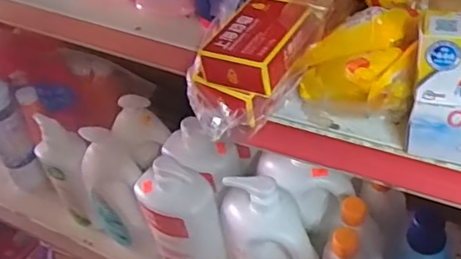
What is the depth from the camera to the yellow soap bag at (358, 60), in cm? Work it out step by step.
Opposite edges: (302, 60), (416, 60)
True span parallel to the image plane ≈ 9.2 cm
Span in pixels = 416 − 302 = 114 px
Focal length ≈ 540 px
Distance = focal length × true span ÷ span in pixels = 540 × 9.2 ÷ 114 = 43.6 cm
